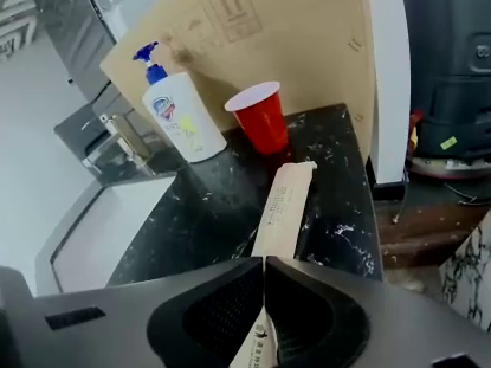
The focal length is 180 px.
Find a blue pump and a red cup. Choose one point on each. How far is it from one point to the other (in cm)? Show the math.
Blue pump: pixel (176, 111), depth: about 24.2 cm
Red cup: pixel (260, 116), depth: about 19.4 cm
Offset across the image: about 13.1 cm
Depth offset = 24.2 - 19.4 = 4.8 cm
Straight-line distance = sqrt(offset across the image^2 + depth offset^2) = sqrt(13.1^2 + 4.8^2) = 14.0 cm
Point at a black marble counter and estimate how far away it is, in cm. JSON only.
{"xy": [213, 207], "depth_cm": 20.1}
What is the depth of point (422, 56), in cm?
42.9
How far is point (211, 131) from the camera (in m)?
0.278
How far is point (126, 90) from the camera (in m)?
0.315
